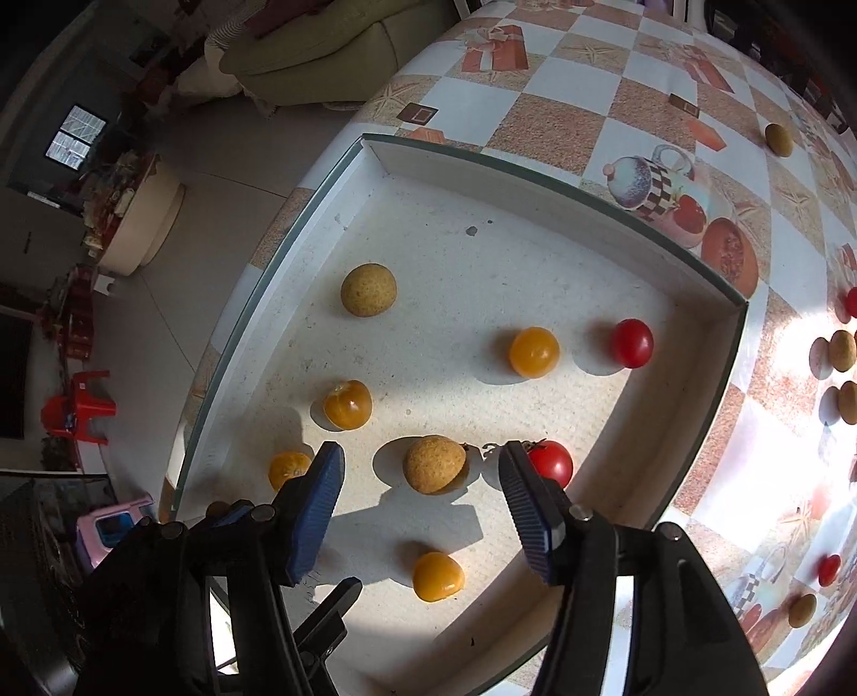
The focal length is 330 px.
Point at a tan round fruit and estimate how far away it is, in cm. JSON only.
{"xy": [433, 463], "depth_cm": 12.2}
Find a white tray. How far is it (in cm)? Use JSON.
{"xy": [632, 236], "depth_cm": 10.7}
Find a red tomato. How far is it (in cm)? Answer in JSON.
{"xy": [552, 463], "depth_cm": 11.3}
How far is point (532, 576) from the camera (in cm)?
12.3
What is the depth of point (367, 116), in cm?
19.2
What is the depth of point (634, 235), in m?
0.11
